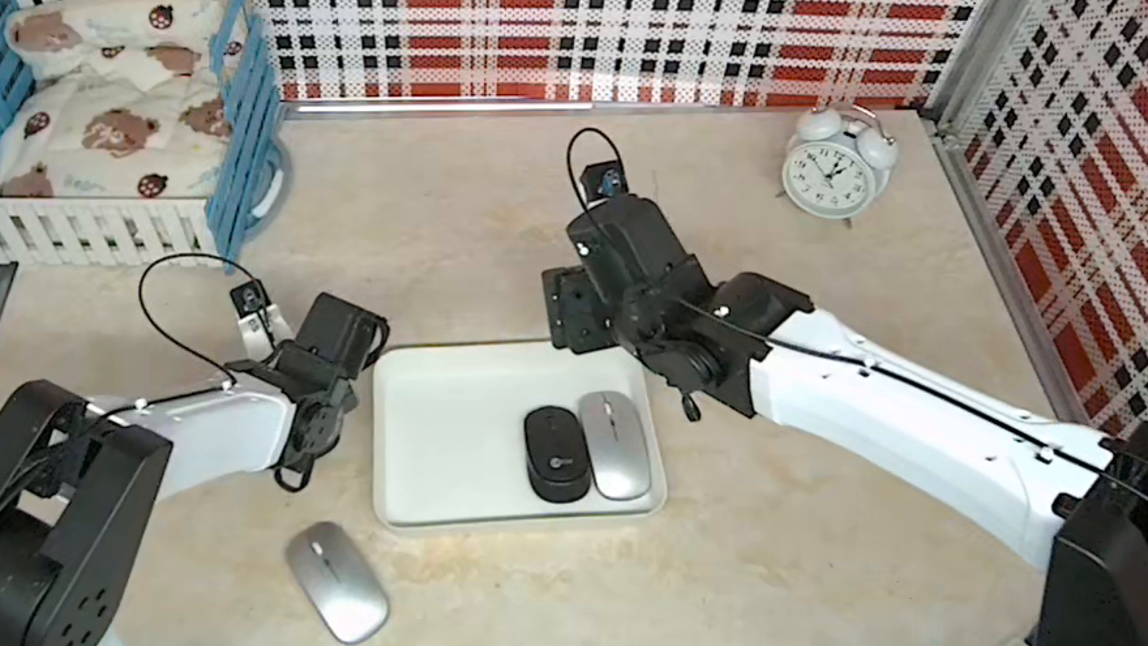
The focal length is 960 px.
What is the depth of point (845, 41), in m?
1.202
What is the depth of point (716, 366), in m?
0.594
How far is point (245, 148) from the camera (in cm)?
111.0
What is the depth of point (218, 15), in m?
1.073
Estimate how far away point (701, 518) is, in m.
0.898
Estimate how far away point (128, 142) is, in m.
1.077
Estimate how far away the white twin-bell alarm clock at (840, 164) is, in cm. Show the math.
Real size ≈ 13.9 cm
Opposite edges: (821, 221), (858, 107)
Apparent size = √((858 - 821)² + (221 - 107)²) = 120 px
Depth = focal length · real size / apparent size = 960 · 13.9 / 120 = 111.2 cm
